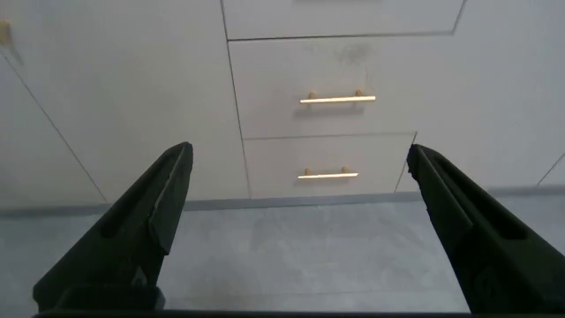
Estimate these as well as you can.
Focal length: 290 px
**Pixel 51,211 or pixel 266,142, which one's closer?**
pixel 266,142

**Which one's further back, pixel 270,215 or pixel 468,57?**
pixel 270,215

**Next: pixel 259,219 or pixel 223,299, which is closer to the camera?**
pixel 223,299

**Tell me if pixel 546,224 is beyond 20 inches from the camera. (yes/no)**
Yes

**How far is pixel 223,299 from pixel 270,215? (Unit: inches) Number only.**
9.7

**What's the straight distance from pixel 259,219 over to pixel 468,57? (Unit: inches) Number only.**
24.6

